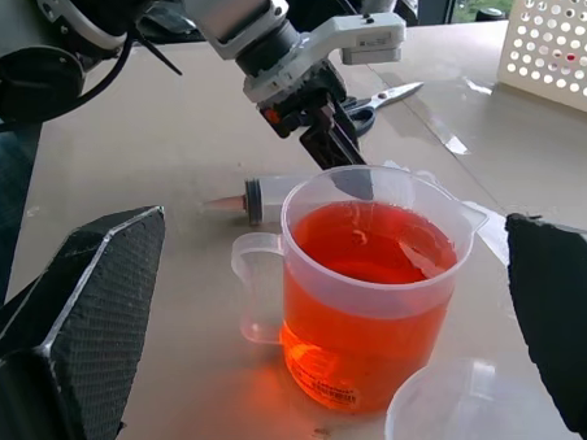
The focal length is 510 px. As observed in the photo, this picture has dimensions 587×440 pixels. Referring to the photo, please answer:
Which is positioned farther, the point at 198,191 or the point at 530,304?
the point at 198,191

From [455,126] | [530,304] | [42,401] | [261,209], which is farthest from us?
[455,126]

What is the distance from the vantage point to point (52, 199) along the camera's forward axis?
1.419 ft

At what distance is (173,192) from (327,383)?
23.5 centimetres

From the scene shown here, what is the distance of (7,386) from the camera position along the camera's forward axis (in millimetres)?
60

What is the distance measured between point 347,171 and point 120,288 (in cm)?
20.6

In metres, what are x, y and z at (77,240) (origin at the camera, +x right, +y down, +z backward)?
(-0.033, 0.003, -0.079)

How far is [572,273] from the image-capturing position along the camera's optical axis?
8.2cm

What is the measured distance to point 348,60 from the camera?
0.349m

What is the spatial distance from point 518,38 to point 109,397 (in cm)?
58.2

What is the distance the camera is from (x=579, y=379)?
79 mm

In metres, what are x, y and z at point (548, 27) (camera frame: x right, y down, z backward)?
(0.254, -0.192, -0.522)

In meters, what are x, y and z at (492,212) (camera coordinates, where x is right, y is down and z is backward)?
(0.155, -0.006, -0.413)

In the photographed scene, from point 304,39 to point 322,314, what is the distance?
0.665 ft

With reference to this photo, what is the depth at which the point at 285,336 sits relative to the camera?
28.7 cm

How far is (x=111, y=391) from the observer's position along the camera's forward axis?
0.075m

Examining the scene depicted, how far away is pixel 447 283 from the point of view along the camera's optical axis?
0.751 feet

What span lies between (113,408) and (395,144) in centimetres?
45.0

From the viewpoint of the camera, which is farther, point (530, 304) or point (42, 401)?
point (530, 304)

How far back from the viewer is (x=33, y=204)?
0.426 meters

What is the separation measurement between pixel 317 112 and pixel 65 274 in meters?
0.303

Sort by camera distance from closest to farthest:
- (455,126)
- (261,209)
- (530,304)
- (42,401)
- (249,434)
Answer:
(42,401) → (530,304) → (249,434) → (261,209) → (455,126)

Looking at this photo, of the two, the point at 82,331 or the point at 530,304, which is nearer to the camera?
the point at 82,331
